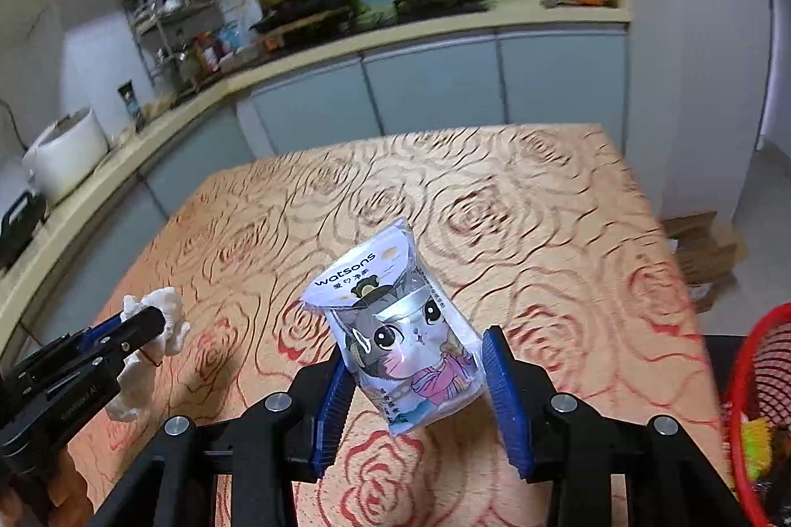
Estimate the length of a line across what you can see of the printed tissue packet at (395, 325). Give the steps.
Actual size ≈ 6.8 cm
Edges: (347, 252), (453, 412)
Size in the image = √((453 - 347)² + (412 - 252)²) = 192 px
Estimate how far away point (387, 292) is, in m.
0.112
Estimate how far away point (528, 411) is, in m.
0.072
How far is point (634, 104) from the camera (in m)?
0.815
